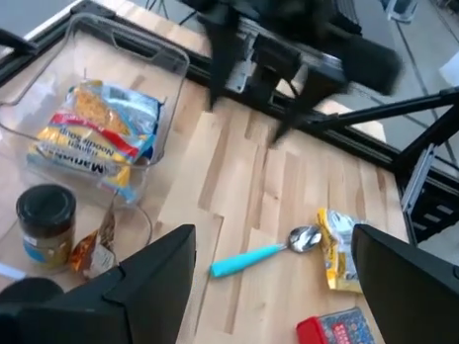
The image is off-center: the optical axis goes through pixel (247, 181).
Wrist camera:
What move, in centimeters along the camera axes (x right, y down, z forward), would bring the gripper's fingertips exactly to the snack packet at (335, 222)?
(12.8, 4.6, 39.0)
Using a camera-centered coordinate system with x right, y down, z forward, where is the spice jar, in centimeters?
(-17.1, 2.0, 26.9)
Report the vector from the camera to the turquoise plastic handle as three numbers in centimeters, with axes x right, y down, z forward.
(-2.7, 11.0, 40.9)
